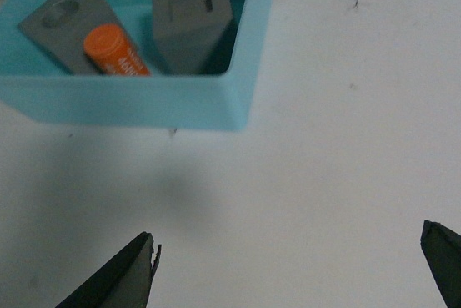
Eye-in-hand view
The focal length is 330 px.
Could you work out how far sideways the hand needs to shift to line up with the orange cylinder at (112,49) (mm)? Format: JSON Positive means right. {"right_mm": -156}
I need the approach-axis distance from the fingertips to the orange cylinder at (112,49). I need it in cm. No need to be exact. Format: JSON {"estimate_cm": 30}
